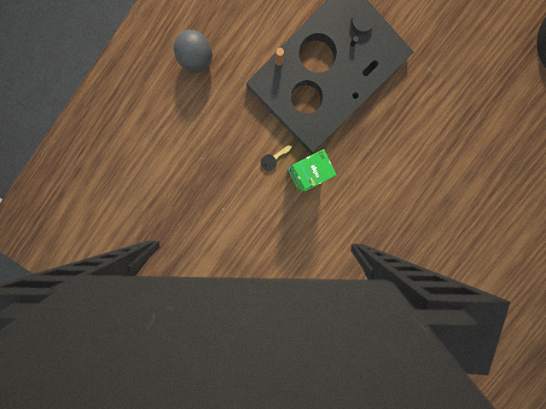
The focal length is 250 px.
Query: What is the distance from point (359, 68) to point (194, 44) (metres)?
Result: 0.179
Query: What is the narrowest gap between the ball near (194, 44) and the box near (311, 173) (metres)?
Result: 0.142
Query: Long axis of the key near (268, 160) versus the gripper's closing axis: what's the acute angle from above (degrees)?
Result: 36
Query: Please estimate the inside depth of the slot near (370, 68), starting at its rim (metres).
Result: 0.010
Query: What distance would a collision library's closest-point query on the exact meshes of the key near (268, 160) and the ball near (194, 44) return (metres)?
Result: 0.114
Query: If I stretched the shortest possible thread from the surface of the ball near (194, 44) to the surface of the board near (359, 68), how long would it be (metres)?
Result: 0.043
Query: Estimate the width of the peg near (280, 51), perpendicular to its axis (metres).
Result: 0.008
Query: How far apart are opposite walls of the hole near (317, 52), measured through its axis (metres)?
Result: 0.042
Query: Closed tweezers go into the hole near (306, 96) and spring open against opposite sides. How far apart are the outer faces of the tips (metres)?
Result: 0.037
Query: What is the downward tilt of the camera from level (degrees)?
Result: 85
